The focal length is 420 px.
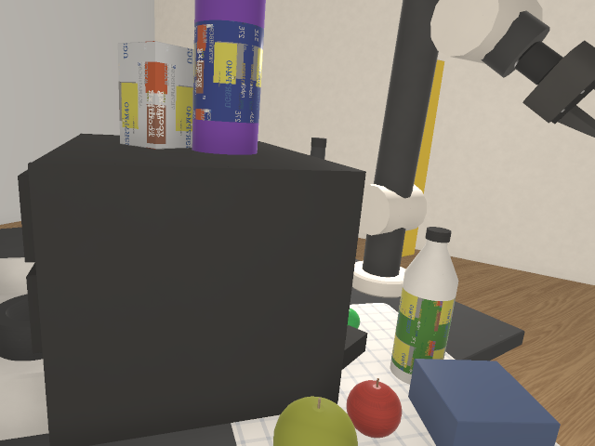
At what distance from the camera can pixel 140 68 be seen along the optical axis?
0.517m

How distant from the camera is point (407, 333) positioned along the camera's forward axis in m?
0.573

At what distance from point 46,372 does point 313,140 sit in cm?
59.7

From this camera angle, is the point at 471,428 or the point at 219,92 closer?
the point at 471,428

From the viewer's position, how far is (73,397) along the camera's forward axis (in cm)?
40.0

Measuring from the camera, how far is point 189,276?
1.350 feet

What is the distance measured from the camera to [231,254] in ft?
1.384

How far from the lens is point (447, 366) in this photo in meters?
0.531

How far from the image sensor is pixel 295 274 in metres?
0.454

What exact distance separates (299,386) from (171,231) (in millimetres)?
242

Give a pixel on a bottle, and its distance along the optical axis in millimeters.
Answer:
(425, 306), 553 millimeters

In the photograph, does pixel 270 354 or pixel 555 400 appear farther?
pixel 555 400

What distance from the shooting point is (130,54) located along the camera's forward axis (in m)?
0.522

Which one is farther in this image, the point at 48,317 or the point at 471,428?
the point at 471,428

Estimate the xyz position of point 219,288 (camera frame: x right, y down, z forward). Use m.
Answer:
(-0.080, 0.067, 0.427)

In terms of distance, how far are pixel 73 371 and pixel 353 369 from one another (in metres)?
0.367

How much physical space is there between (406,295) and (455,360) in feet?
0.316

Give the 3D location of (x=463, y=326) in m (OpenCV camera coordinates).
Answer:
(0.290, 0.183, 0.769)

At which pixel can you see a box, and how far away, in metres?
(155, 95), 0.512 metres
